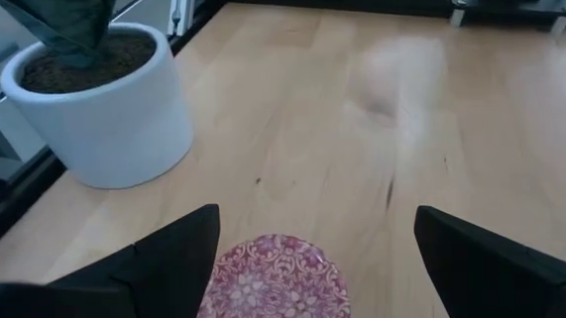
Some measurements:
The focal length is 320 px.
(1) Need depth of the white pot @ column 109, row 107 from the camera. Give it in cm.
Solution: 18.2
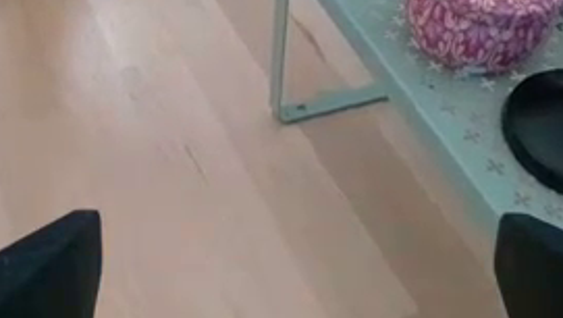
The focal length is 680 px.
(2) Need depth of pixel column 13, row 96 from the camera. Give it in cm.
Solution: 44.0
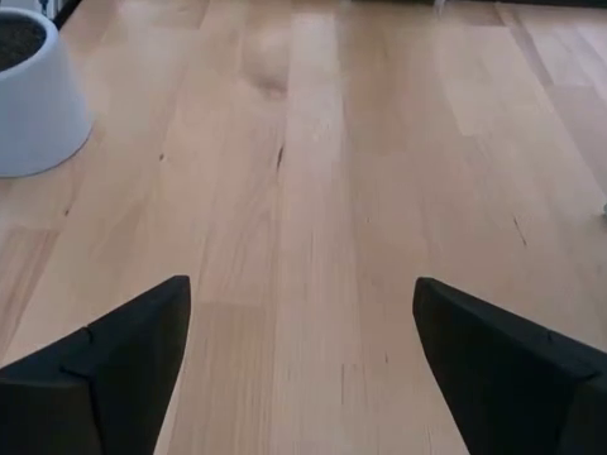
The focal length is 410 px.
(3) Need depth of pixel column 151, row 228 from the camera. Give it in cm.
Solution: 25.9
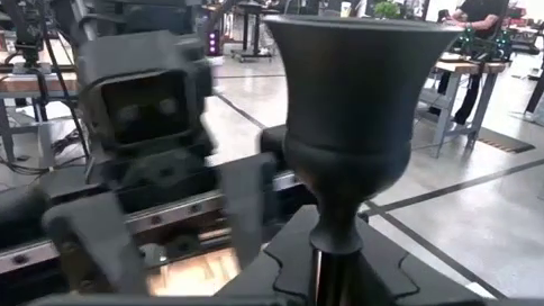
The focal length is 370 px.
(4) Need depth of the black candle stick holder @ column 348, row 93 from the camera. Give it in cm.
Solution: 6.7
